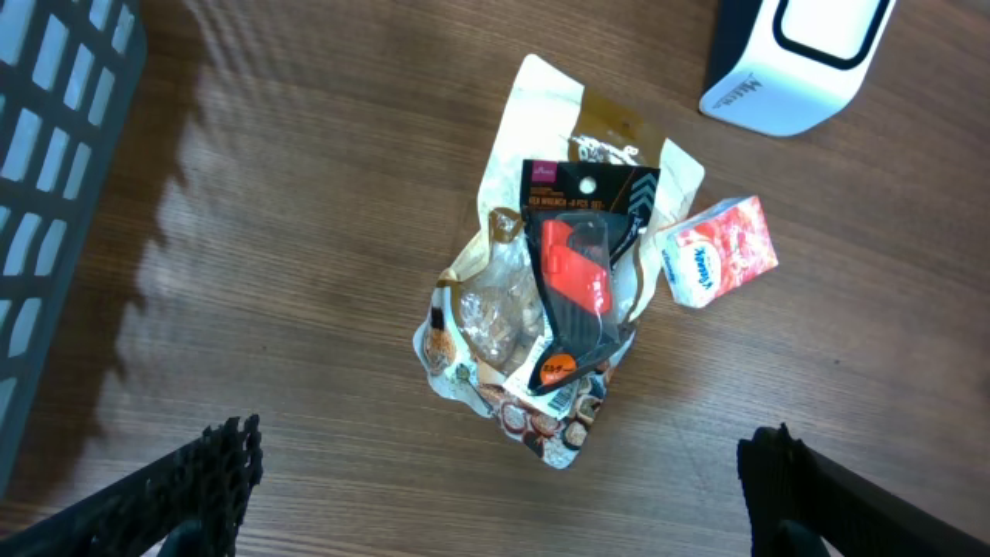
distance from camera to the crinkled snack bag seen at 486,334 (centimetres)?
Depth: 28.9 centimetres.
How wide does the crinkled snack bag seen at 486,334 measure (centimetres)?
Just about 12.4 centimetres.
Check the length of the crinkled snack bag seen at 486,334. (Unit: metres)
Best guess, 0.213 metres.
